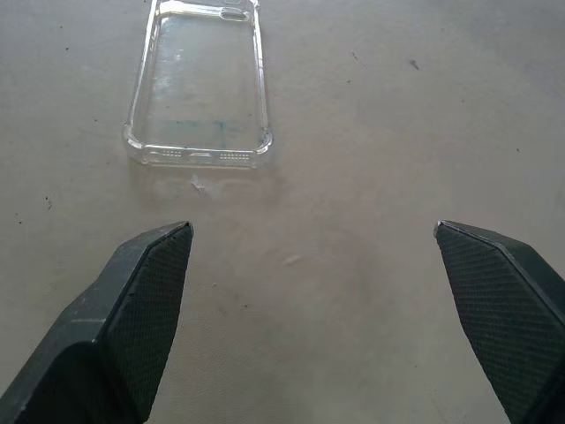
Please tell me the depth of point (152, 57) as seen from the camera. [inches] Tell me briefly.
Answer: Point (152, 57) appears at a camera distance of 6.4 inches.
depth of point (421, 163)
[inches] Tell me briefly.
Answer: Point (421, 163) appears at a camera distance of 6.5 inches.
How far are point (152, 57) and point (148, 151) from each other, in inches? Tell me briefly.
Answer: The 3D distance between point (152, 57) and point (148, 151) comes to 2.2 inches.
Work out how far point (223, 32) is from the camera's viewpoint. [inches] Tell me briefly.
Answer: From where the picture was taken, point (223, 32) is about 7.2 inches away.
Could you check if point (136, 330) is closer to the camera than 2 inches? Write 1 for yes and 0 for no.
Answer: 0
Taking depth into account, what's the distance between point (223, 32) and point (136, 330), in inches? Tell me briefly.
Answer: The straight-line distance between point (223, 32) and point (136, 330) is 6.6 inches.
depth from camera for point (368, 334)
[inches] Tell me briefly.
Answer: From the lens, point (368, 334) is about 4.9 inches away.
